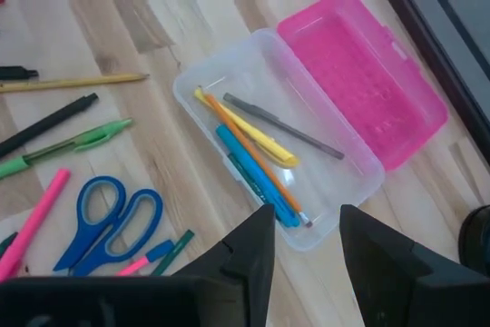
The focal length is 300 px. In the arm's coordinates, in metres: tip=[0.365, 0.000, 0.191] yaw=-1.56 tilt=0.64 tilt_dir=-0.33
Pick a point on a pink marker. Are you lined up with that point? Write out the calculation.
Pink marker: pixel (14, 253)
Going straight down, the gripper lands at: (243, 229)
Offset right in the picture ~ -0.194 m
Offset up in the picture ~ -0.022 m
Picture right, in the arm's axes = (cos(yaw), sin(yaw)) = (cos(-1.56), sin(-1.56)) = (0.011, -1.000)
Picture up, in the arm's axes = (-sin(yaw), cos(yaw)) = (1.000, 0.011)
Move = offset right * picture right + offset up * picture up = -0.194 * (0.011, -1.000) + (-0.022) * (1.000, 0.011) = (-0.024, 0.194) m
Target = tip + move = (0.365, 0.000) + (-0.024, 0.194) = (0.341, 0.194) m
Distance to move = sqrt((-0.024)**2 + 0.194**2) = 0.195 m
Lined up (within 0.02 m)? 0.195 >= 0.02, so no
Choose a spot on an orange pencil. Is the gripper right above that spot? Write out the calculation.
Orange pencil: pixel (211, 100)
Going straight down, the gripper lands at: (243, 229)
Offset right in the picture ~ -0.039 m
Offset up in the picture ~ 0.134 m
Picture right, in the arm's axes = (cos(yaw), sin(yaw)) = (cos(-1.56), sin(-1.56)) = (0.011, -1.000)
Picture up, in the arm's axes = (-sin(yaw), cos(yaw)) = (1.000, 0.011)
Move = offset right * picture right + offset up * picture up = -0.039 * (0.011, -1.000) + 0.134 * (1.000, 0.011) = (0.134, 0.040) m
Target = tip + move = (0.365, 0.000) + (0.134, 0.040) = (0.499, 0.040) m
Distance to move = sqrt(0.134**2 + 0.040**2) = 0.140 m
Lined up (within 0.02 m)? 0.140 >= 0.02, so no
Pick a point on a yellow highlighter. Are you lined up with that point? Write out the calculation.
Yellow highlighter: pixel (282, 157)
Going straight down, the gripper lands at: (243, 229)
Offset right in the picture ~ 0.039 m
Offset up in the picture ~ 0.076 m
Picture right, in the arm's axes = (cos(yaw), sin(yaw)) = (cos(-1.56), sin(-1.56)) = (0.011, -1.000)
Picture up, in the arm's axes = (-sin(yaw), cos(yaw)) = (1.000, 0.011)
Move = offset right * picture right + offset up * picture up = 0.039 * (0.011, -1.000) + 0.076 * (1.000, 0.011) = (0.076, -0.038) m
Target = tip + move = (0.365, 0.000) + (0.076, -0.038) = (0.441, -0.038) m
Distance to move = sqrt(0.076**2 + (-0.038)**2) = 0.085 m
Lined up (within 0.02 m)? 0.085 >= 0.02, so no
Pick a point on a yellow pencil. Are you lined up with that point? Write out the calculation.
Yellow pencil: pixel (102, 81)
Going straight down, the gripper lands at: (243, 229)
Offset right in the picture ~ -0.149 m
Offset up in the picture ~ 0.149 m
Picture right, in the arm's axes = (cos(yaw), sin(yaw)) = (cos(-1.56), sin(-1.56)) = (0.011, -1.000)
Picture up, in the arm's axes = (-sin(yaw), cos(yaw)) = (1.000, 0.011)
Move = offset right * picture right + offset up * picture up = -0.149 * (0.011, -1.000) + 0.149 * (1.000, 0.011) = (0.147, 0.151) m
Target = tip + move = (0.365, 0.000) + (0.147, 0.151) = (0.512, 0.151) m
Distance to move = sqrt(0.147**2 + 0.151**2) = 0.211 m
Lined up (within 0.02 m)? 0.211 >= 0.02, so no
